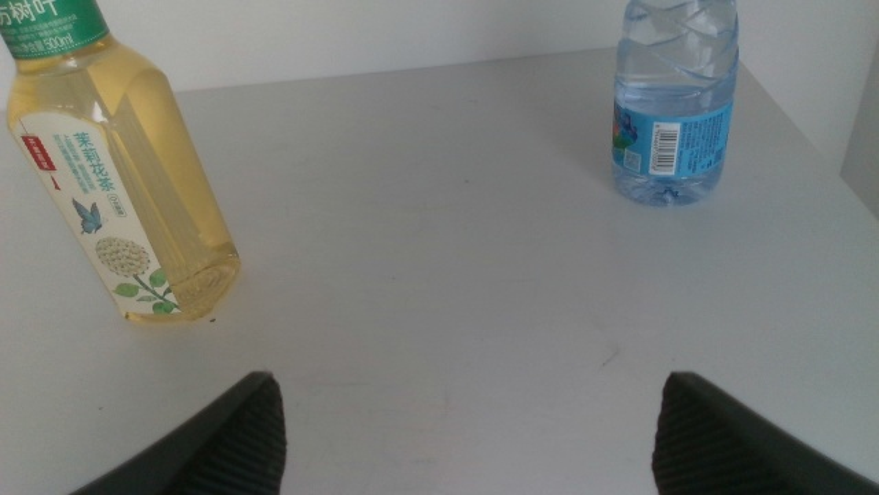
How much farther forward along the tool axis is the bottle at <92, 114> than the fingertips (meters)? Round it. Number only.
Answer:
0.17
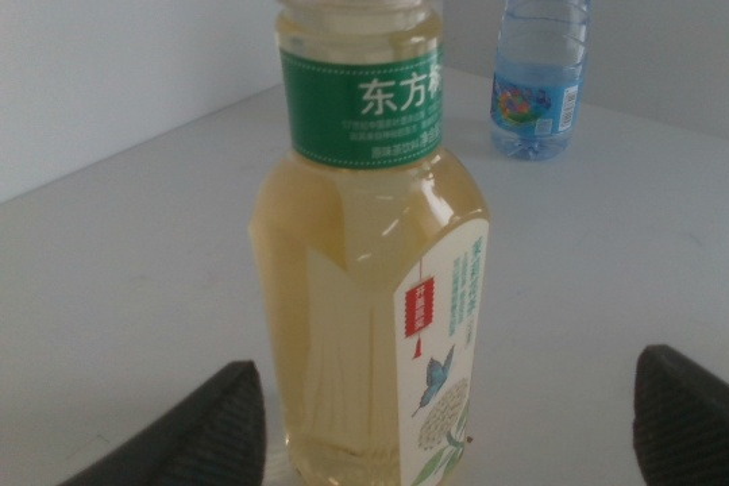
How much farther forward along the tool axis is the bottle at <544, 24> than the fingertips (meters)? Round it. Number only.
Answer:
0.33
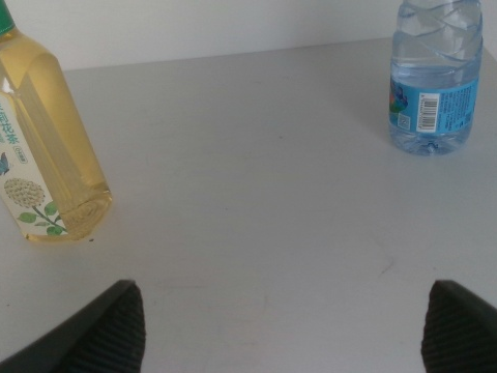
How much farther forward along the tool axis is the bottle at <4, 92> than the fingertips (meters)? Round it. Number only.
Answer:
0.17
